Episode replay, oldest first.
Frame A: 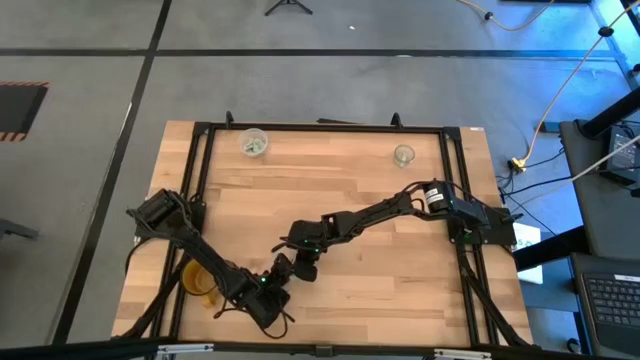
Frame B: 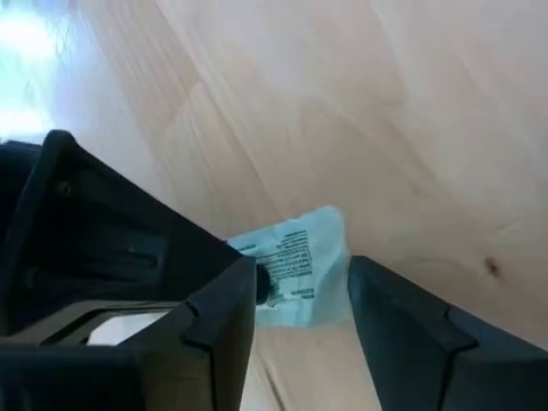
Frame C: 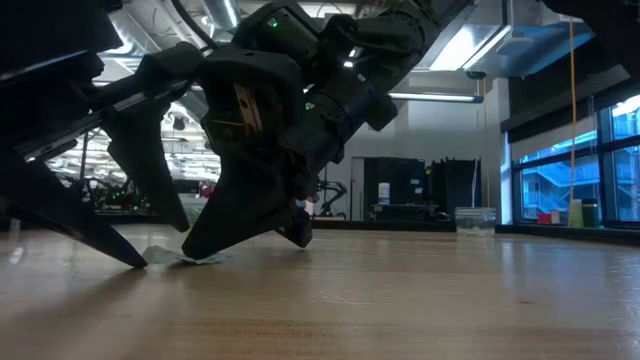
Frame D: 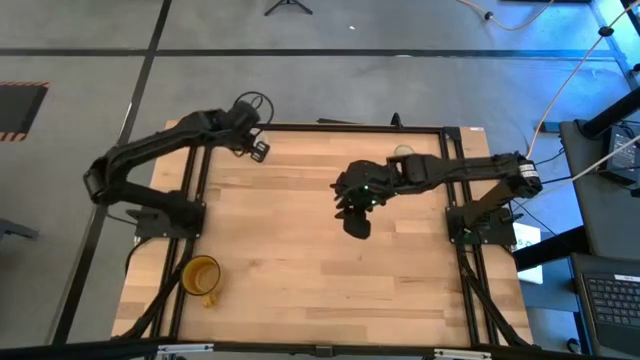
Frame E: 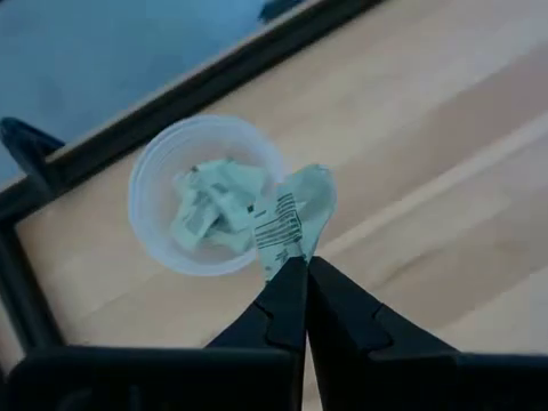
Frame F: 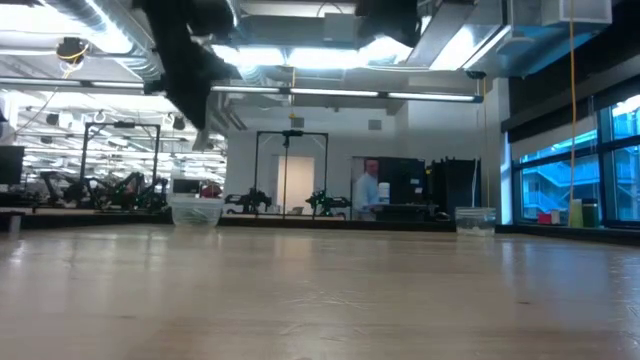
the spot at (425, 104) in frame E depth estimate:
12.5 inches
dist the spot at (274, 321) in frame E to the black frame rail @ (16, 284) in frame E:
11.8 inches
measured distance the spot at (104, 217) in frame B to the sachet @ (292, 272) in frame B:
2.5 inches
